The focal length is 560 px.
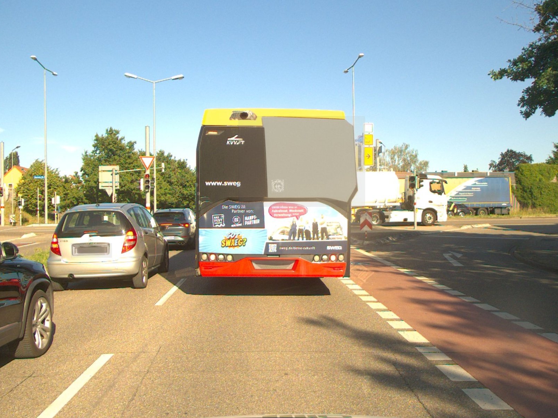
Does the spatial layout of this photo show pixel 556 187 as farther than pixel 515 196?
Yes

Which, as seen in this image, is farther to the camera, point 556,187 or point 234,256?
point 556,187

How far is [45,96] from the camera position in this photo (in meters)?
44.3

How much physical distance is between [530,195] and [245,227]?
6390cm

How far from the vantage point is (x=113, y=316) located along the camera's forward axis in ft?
26.3

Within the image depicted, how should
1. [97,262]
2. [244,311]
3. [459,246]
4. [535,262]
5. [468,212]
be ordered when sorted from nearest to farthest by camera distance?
[244,311]
[97,262]
[535,262]
[459,246]
[468,212]

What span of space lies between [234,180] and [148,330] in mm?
2922

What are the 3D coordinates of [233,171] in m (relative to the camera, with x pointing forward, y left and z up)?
(9.03, 0.73, 0.58)

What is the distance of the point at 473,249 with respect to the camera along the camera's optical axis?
19985 millimetres

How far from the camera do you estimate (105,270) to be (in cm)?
1016

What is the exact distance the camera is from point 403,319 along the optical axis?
780 cm

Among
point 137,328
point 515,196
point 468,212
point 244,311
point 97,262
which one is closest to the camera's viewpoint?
point 137,328

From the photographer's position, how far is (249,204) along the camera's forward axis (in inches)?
355

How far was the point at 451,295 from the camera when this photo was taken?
9990mm

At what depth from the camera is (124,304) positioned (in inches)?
351

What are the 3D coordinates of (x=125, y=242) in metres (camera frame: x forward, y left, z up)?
(10.61, 2.89, -0.61)

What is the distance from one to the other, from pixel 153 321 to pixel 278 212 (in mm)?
2889

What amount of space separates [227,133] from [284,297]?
2.76m

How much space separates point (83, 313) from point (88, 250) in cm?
217

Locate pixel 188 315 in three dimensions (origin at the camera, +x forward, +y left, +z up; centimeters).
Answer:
(801, 128, -144)

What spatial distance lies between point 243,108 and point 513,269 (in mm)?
8713

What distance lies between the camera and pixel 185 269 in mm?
13629

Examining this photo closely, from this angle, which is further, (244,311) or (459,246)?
(459,246)
